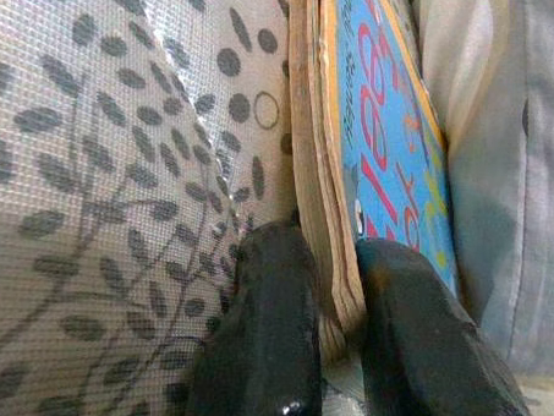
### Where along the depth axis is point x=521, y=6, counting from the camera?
252 mm.

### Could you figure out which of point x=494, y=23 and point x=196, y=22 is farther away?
Point x=494, y=23.

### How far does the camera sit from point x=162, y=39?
85 mm.

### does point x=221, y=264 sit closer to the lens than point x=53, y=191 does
No.

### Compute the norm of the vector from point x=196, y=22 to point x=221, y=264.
44 mm.

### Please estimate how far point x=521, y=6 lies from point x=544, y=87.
51 mm.

